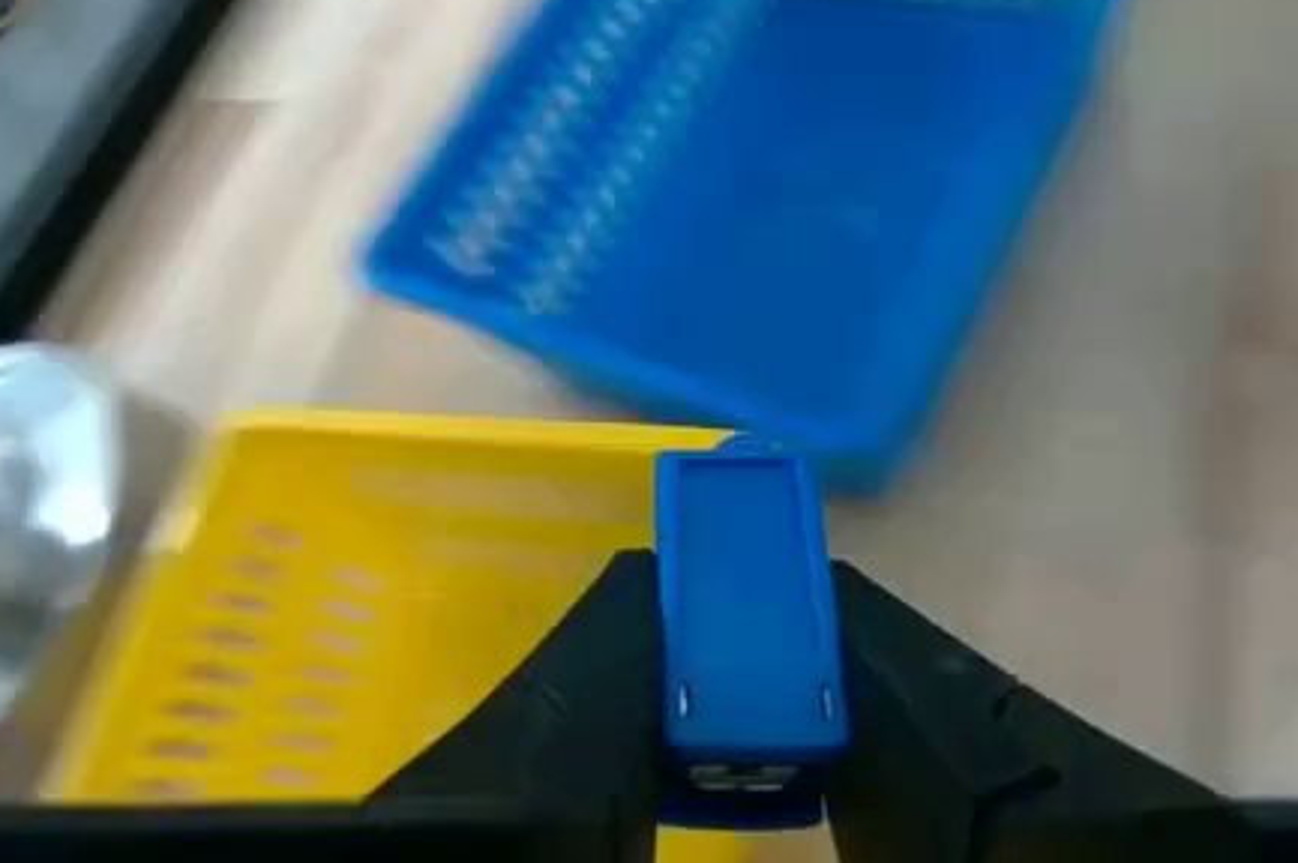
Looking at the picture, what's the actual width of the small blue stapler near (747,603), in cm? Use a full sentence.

The estimated width of the small blue stapler near (747,603) is 1.6 cm.

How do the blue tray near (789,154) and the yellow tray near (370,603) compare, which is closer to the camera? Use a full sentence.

Between the blue tray near (789,154) and the yellow tray near (370,603), the one closer to the camera is the yellow tray.

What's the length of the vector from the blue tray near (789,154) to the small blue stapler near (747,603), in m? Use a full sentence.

The distance from the blue tray near (789,154) to the small blue stapler near (747,603) is 0.174 m.

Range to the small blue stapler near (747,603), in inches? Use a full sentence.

The range from the camera to the small blue stapler near (747,603) is 3.4 in.

